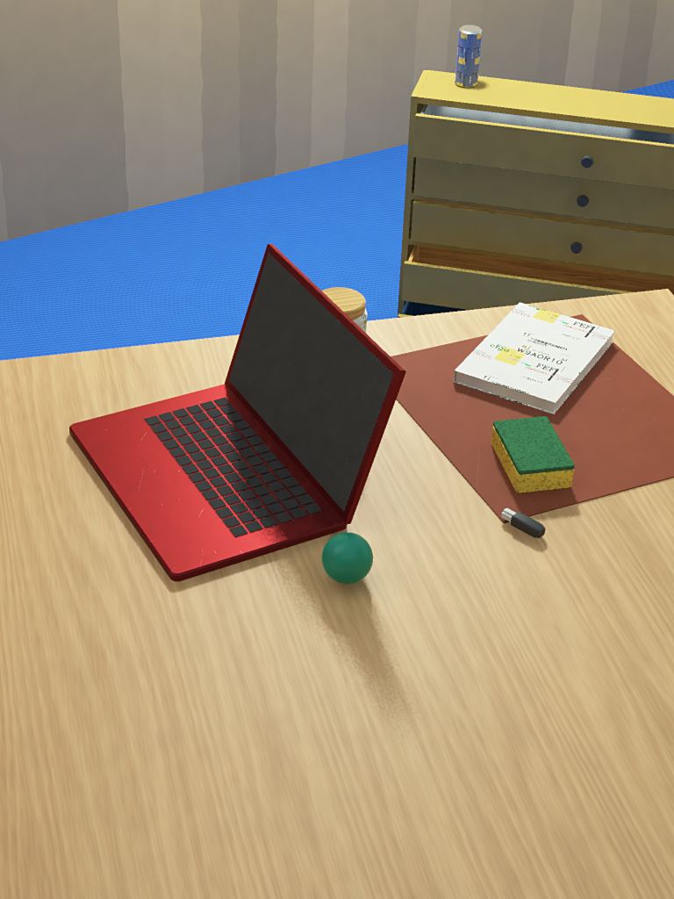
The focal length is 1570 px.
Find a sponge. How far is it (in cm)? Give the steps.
Location: (532, 454)
Endpoints: (498, 458), (566, 450)
Span in pixels = √((566 − 498)² + (458 − 450)²) = 68 px
True span ≈ 8.4 cm
Distance = focal length × true span ÷ span in pixels = 1570 × 8.4 ÷ 68 = 193.9 cm
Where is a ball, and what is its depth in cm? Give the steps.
Location: (347, 557)
Endpoints: (347, 532), (347, 583)
Span in pixels = 583 − 532 = 51 px
True span ≈ 5.5 cm
Distance = focal length × true span ÷ span in pixels = 1570 × 5.5 ÷ 51 = 169.3 cm
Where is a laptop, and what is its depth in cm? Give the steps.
Location: (254, 435)
Endpoints: (141, 538), (365, 332)
Span in pixels = √((365 − 141)² + (538 − 332)²) = 304 px
True span ≈ 34.4 cm
Distance = focal length × true span ÷ span in pixels = 1570 × 34.4 ÷ 304 = 177.7 cm
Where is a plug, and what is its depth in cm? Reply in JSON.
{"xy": [524, 523], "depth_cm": 180.9}
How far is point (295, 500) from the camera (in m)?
1.83
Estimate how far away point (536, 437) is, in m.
1.91
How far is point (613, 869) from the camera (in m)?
1.42
